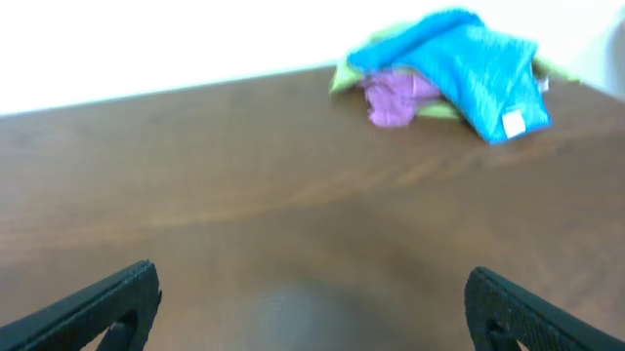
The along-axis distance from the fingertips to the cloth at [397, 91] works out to 0.377 m.
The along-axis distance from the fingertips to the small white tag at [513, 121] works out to 0.313 m.
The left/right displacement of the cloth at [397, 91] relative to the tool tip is 0.120 m to the right.
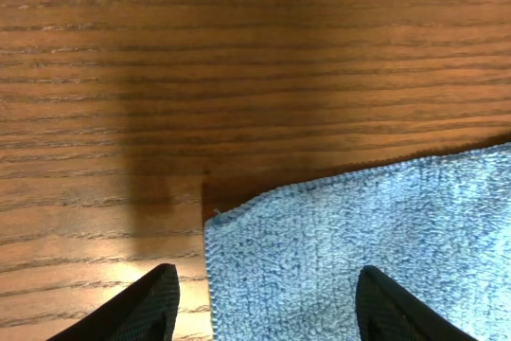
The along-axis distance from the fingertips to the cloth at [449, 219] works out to 0.038 m.
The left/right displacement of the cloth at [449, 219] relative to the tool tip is 0.080 m to the right.
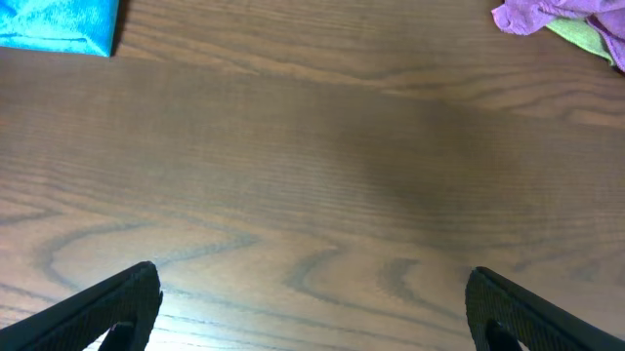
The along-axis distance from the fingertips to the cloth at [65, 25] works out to 0.286 m.
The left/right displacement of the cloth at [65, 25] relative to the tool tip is 0.255 m to the left.
